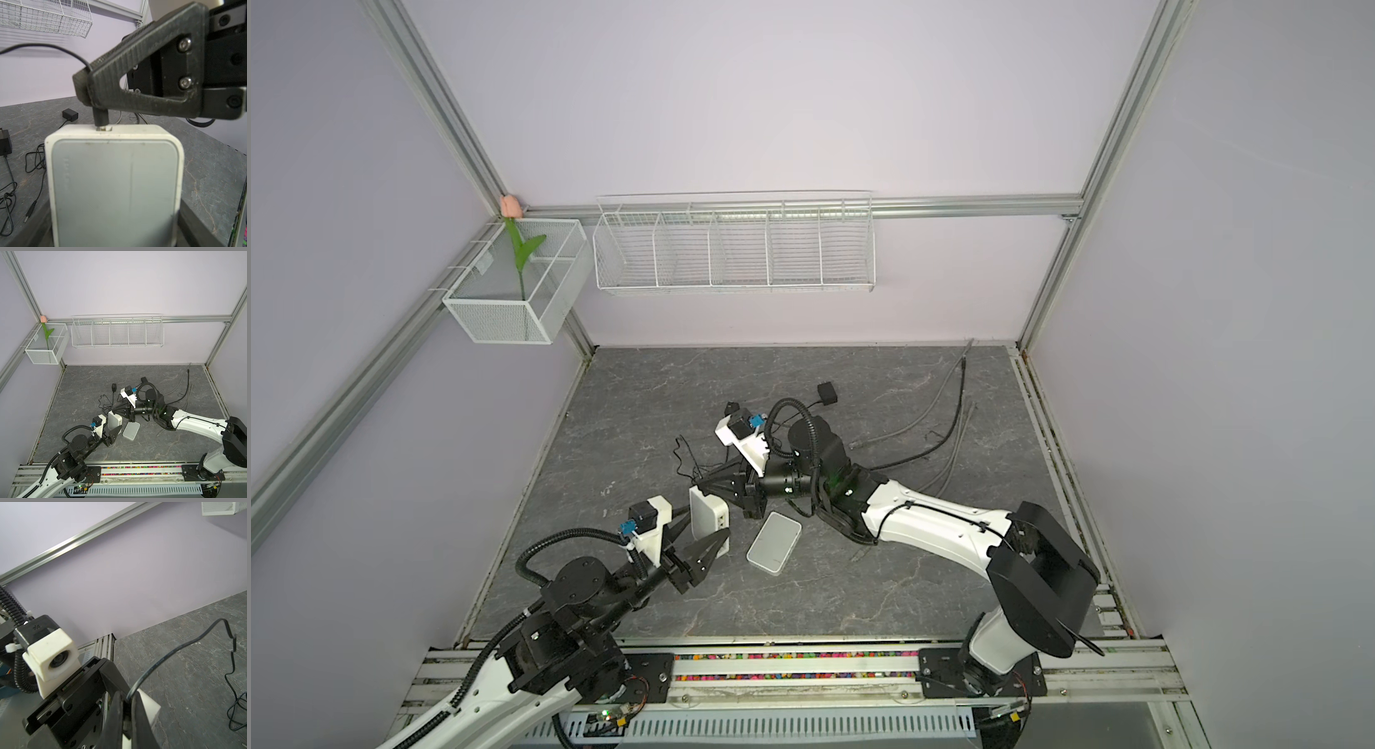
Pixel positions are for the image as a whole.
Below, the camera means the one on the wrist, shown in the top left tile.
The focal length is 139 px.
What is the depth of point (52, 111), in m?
0.56
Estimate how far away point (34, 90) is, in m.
0.60
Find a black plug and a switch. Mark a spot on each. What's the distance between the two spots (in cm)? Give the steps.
Black plug: at (100, 117), depth ≈ 7.4 cm
Switch: at (114, 182), depth ≈ 7.3 cm
Difference in the image plane ≈ 3.2 cm
Depth difference = 7.4 - 7.3 = 0.1 cm
Total distance = √(difference in the image plane² + depth difference²) = √(3.2² + 0.1²) = 3.2 cm
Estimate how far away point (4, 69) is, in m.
0.51
